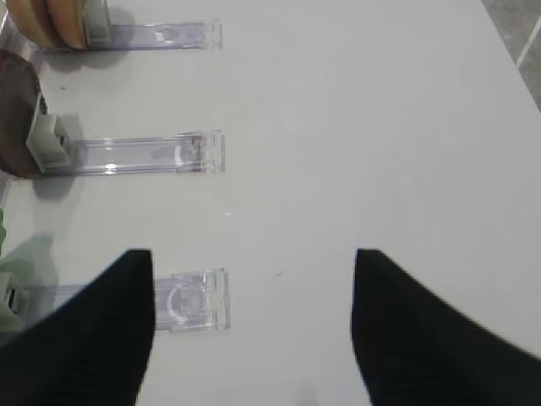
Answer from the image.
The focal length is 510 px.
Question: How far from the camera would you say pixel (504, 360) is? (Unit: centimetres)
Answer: Depth: 7.5 centimetres.

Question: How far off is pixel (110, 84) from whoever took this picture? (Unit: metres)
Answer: It's about 0.446 metres away.

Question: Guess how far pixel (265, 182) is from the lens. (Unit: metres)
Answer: I'd estimate 0.392 metres.

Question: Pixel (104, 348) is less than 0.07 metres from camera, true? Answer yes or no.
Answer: no

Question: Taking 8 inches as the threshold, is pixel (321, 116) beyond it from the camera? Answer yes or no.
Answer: yes

